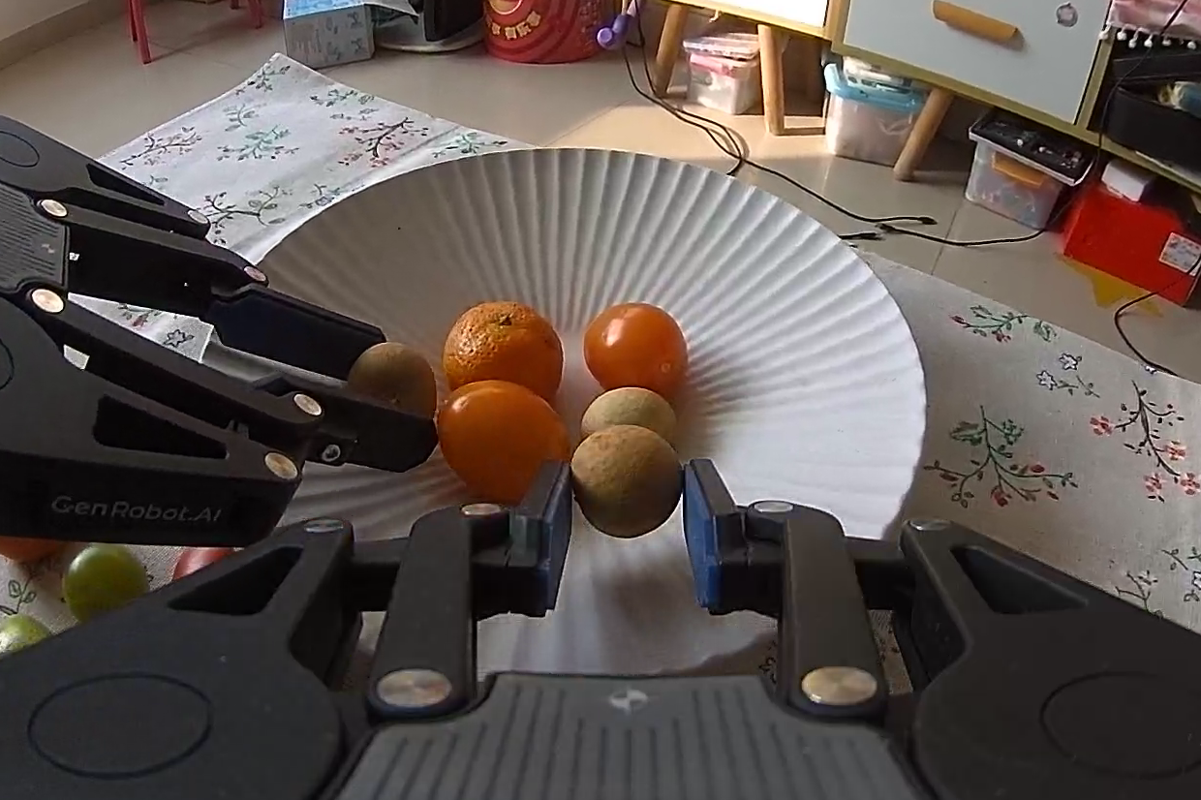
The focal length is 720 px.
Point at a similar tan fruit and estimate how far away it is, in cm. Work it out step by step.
Pixel: (628, 479)
Edges: (626, 425), (626, 538)
Span in the image = 538 - 425 = 113 px
Physical span ≈ 2.3 cm
Distance from the camera = focal length · physical span / span in the image = 720 · 2.3 / 113 = 14.7 cm
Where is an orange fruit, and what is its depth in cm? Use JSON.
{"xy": [498, 431], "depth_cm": 17.9}
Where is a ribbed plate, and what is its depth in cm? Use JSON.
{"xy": [805, 392], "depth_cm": 20.5}
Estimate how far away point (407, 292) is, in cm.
23.8
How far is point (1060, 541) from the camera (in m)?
0.188
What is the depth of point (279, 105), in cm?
40.9
